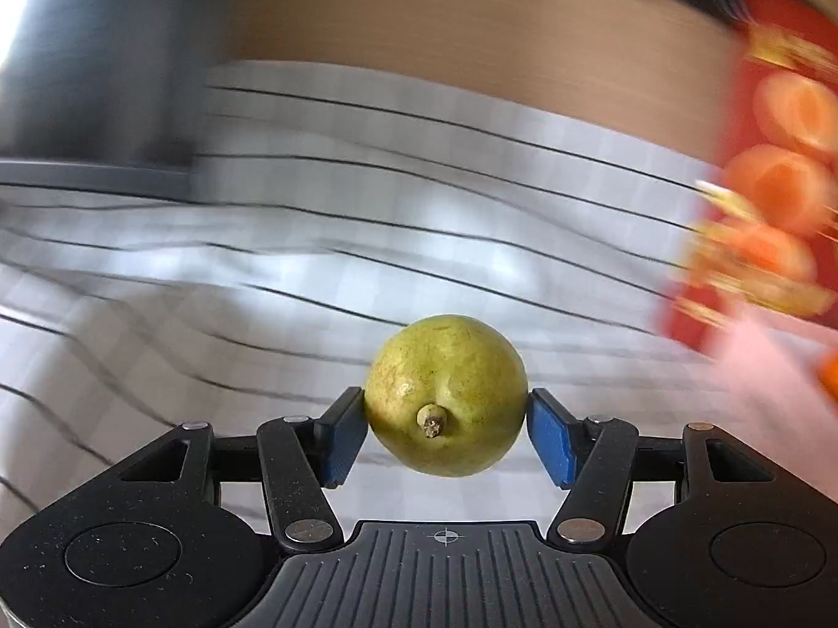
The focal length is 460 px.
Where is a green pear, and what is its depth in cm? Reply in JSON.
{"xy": [444, 389], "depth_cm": 12.7}
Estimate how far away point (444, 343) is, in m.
0.14
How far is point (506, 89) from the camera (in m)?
0.34
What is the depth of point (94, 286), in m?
0.20
